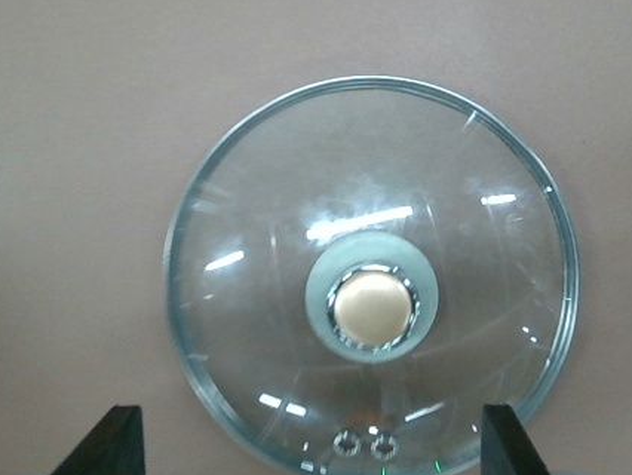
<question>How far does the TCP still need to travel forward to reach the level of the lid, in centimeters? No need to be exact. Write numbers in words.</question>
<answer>thirteen centimetres</answer>
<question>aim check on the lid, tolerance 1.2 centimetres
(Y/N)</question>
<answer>N</answer>
